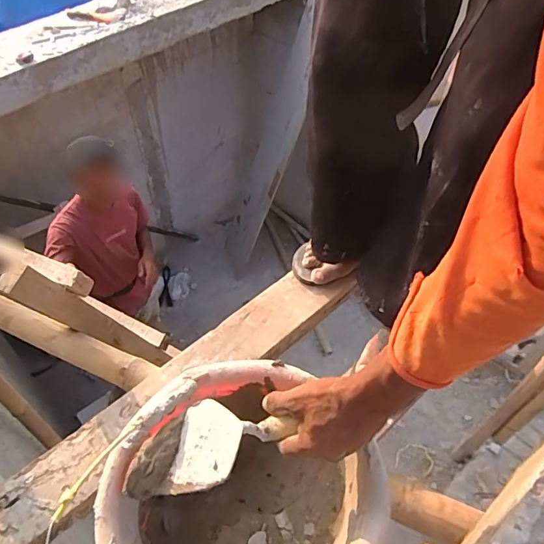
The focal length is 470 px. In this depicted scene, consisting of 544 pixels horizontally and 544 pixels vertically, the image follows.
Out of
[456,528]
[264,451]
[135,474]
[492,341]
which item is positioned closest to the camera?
[492,341]

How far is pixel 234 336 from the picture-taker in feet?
2.70

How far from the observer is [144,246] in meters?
1.94

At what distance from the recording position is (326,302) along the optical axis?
2.855 ft

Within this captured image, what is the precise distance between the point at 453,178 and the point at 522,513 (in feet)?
1.04

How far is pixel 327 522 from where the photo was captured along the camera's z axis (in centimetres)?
54.4

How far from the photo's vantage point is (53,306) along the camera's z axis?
778mm

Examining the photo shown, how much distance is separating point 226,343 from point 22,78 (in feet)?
5.95

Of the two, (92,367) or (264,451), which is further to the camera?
(92,367)

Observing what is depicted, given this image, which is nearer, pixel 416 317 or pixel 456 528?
pixel 416 317

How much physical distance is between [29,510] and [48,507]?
0.03 meters

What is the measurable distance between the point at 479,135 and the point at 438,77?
9.1cm

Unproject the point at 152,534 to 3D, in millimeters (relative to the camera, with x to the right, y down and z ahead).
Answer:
(-147, 319, 557)

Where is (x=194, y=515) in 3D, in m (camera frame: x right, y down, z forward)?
(-0.098, 0.303, 0.574)

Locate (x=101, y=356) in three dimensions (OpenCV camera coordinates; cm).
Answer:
(-32.3, 16.0, 85.6)

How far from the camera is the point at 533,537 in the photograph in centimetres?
42.8

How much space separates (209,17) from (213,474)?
2473 millimetres

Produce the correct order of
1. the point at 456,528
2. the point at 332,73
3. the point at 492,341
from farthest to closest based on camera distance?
the point at 456,528, the point at 332,73, the point at 492,341

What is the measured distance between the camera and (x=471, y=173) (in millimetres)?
484

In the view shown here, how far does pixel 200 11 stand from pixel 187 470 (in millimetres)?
2466

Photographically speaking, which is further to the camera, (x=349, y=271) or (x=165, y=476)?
(x=349, y=271)

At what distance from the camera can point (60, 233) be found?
161.2 centimetres

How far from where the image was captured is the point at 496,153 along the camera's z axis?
0.32 meters
